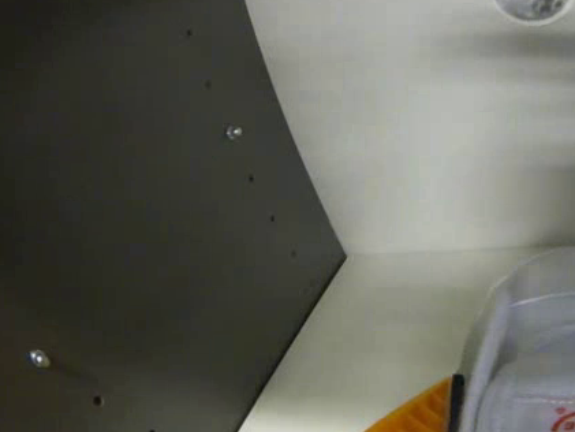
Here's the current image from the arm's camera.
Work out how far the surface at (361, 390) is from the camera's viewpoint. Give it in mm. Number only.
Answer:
211
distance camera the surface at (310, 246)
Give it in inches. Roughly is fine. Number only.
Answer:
12
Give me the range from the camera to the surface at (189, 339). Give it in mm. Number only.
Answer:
195
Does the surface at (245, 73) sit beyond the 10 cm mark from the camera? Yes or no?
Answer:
yes
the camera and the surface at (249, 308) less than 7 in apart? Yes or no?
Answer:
no
